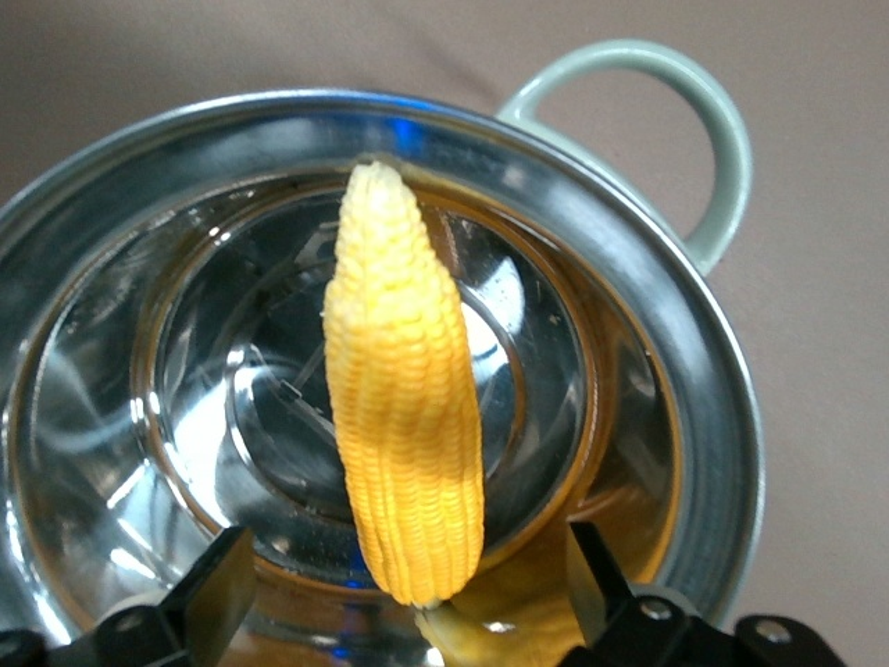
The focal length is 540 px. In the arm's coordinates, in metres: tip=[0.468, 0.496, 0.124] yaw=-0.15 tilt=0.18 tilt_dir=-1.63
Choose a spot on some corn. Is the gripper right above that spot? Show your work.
Corn: pixel (396, 348)
Going straight down, the gripper lands at: (414, 494)
Gap right in the picture ≈ -0.004 m
Gap up in the picture ≈ 0.057 m
Picture right, in the arm's axes = (cos(yaw), sin(yaw)) = (cos(-0.15), sin(-0.15)) = (0.989, -0.149)
Picture up, in the arm's axes = (-sin(yaw), cos(yaw)) = (0.149, 0.989)
Move = gap right × picture right + gap up × picture up = -0.004 × (0.989, -0.149) + 0.057 × (0.149, 0.989) = (0.005, 0.057) m
Target = tip + move = (0.468, 0.496) + (0.005, 0.057) = (0.473, 0.553) m
Length of the move = √(0.005² + 0.057²) = 0.057 m
Lined up (within 0.02 m)? 0.057 ≥ 0.02, so no
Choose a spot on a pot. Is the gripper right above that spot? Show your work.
Pot: pixel (168, 256)
Going straight down, the gripper lands at: (414, 494)
Gap right in the picture ≈ -0.089 m
Gap up in the picture ≈ 0.078 m
Picture right, in the arm's axes = (cos(yaw), sin(yaw)) = (cos(-0.15), sin(-0.15)) = (0.989, -0.149)
Picture up, in the arm's axes = (-sin(yaw), cos(yaw)) = (0.149, 0.989)
Move = gap right × picture right + gap up × picture up = -0.089 × (0.989, -0.149) + 0.078 × (0.149, 0.989) = (-0.076, 0.090) m
Target = tip + move = (0.468, 0.496) + (-0.076, 0.090) = (0.392, 0.586) m
Length of the move = √((-0.076)² + 0.090²) = 0.118 m
Lined up (within 0.02 m)? 0.118 ≥ 0.02, so no
